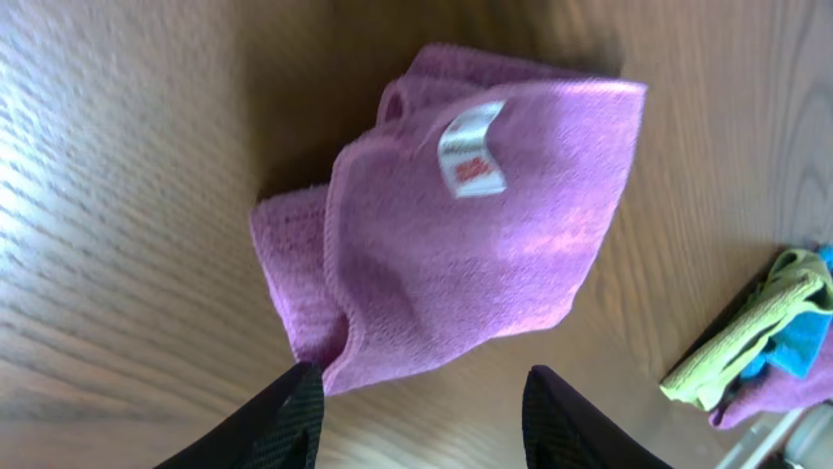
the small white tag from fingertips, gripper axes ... Right by 19 mm, up by 26 mm and forward by 70 mm.
